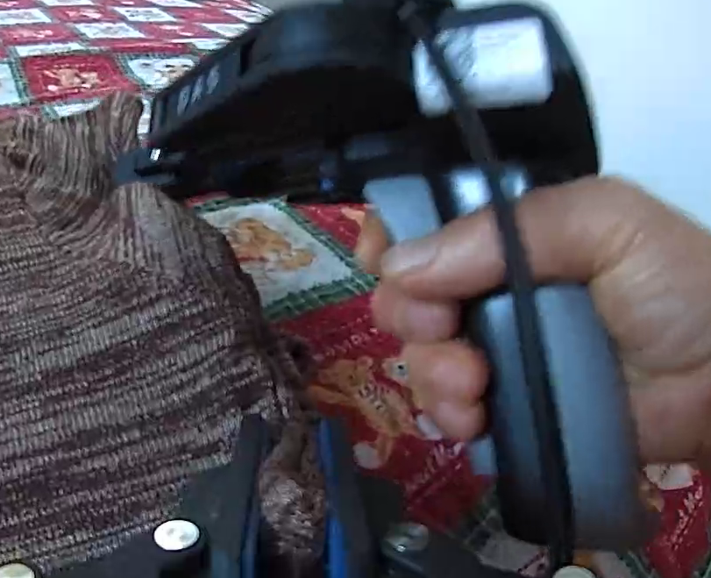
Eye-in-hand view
Give me the range from the camera to the spot at pixel (188, 459).
Answer: 13.1 cm
Estimate the distance from the camera to the spot at pixel (615, 18).
Answer: 109.8 cm
Work out how far the spot at pixel (508, 321) is from the spot at pixel (615, 18).
Answer: 132.8 cm
camera to the spot at pixel (621, 274) distance pls
Answer: 12.0 cm
Find the distance between the spot at pixel (201, 444) and the camera.
Answer: 13.5 cm
